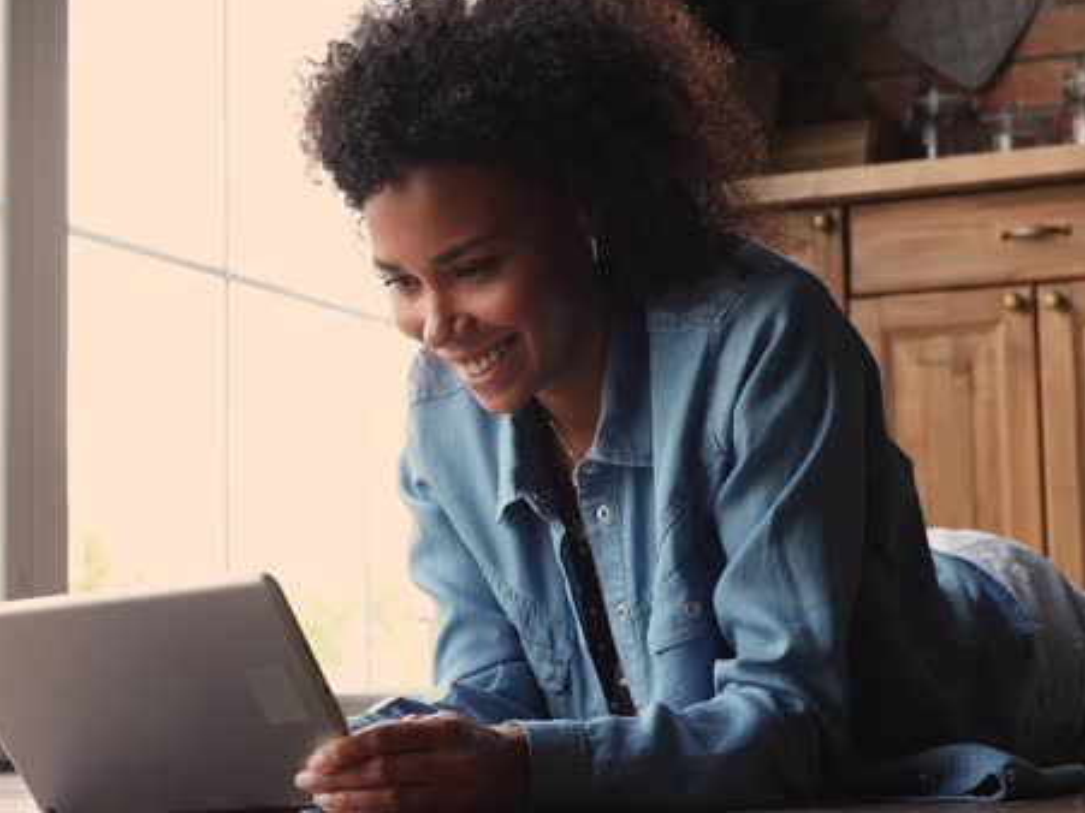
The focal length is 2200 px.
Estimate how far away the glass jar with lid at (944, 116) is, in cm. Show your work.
Endpoints: (931, 83), (931, 158)
True size: about 15.7 cm
Size in the image = 158 - 83 = 75 px
Distance = focal length * true size / size in the image = 2200 * 15.7 / 75 = 460.5 cm
